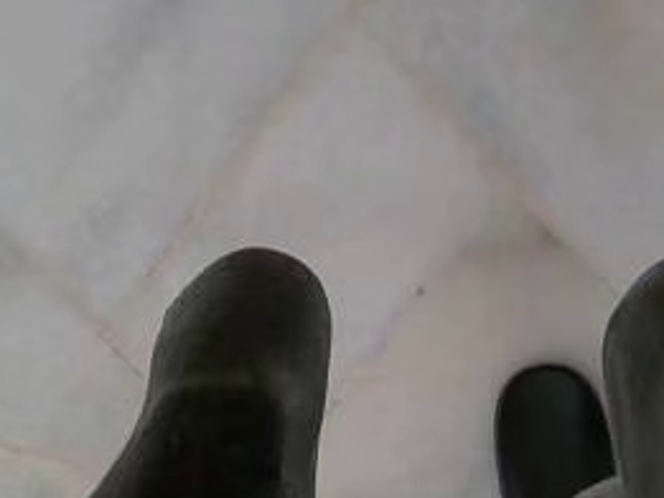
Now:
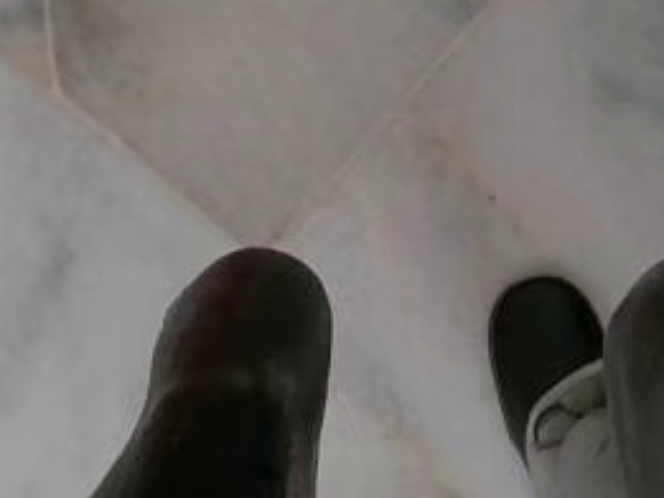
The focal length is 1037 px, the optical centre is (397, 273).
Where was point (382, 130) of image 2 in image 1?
out of view
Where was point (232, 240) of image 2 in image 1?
out of view
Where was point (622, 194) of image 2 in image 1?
out of view
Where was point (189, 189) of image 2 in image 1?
out of view
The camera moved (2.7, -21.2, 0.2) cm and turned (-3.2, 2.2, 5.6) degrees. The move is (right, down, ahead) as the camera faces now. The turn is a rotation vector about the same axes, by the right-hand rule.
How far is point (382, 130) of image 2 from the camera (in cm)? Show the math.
In image 1: out of view, so can't triangulate
Estimated depth ≈ 63.9 cm
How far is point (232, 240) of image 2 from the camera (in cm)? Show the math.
In image 1: out of view, so can't triangulate
Estimated depth ≈ 64.7 cm
